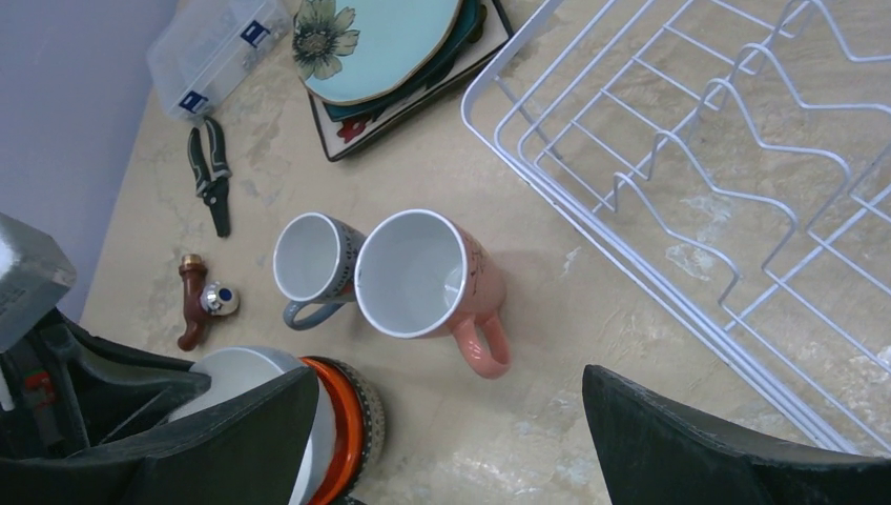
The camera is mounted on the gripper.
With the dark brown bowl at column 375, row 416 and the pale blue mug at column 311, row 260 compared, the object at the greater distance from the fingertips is the pale blue mug.
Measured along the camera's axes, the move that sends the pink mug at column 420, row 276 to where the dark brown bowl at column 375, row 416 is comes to 34 mm left, 105 mm down and 6 mm back.
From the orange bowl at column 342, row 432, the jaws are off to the right as seen in the photo.
